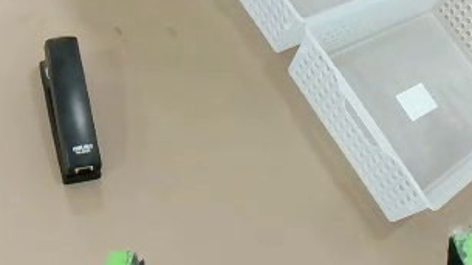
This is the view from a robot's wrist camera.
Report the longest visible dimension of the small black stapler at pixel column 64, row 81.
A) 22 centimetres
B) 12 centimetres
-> B)
